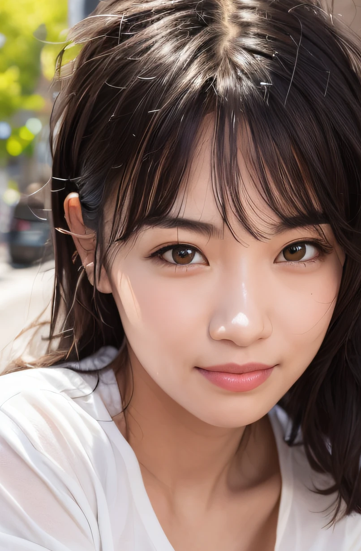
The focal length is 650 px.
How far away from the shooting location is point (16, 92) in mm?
16015

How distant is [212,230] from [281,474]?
773mm

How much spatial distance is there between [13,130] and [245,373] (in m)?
18.7

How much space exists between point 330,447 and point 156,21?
111cm

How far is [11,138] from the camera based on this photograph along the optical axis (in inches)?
736

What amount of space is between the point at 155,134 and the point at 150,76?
0.11 m

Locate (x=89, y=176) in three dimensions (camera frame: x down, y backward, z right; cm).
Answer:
(-20, -132, -18)

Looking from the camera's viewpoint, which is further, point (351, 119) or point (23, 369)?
point (23, 369)

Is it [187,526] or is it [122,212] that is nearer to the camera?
[122,212]

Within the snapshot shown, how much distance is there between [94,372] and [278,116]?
0.70 meters

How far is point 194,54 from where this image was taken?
3.89ft

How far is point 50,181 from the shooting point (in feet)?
4.95

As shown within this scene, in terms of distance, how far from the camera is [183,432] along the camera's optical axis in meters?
1.49

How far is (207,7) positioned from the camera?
127cm

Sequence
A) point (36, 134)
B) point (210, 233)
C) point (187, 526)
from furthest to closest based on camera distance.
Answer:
point (36, 134), point (187, 526), point (210, 233)

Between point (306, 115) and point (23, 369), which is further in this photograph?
point (23, 369)

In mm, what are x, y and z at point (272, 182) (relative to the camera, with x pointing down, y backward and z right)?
(-165, -1164, 163)

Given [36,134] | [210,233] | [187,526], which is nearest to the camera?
[210,233]

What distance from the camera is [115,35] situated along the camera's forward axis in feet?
4.34

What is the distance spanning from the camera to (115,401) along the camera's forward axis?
1.45 m

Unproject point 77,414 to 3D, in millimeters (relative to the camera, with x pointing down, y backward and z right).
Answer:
(278, -1304, -206)

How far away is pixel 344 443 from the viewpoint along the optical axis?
5.24ft

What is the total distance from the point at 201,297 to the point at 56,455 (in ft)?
1.34
